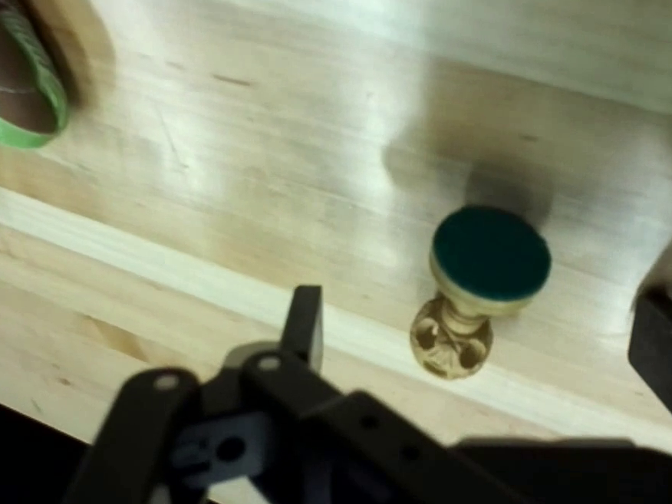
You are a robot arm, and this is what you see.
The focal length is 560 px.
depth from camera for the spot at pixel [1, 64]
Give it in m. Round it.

About 0.16 m

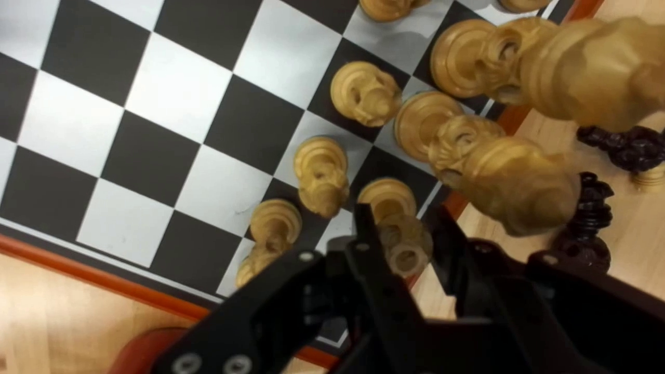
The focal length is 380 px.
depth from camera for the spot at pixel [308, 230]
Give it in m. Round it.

About 0.22 m

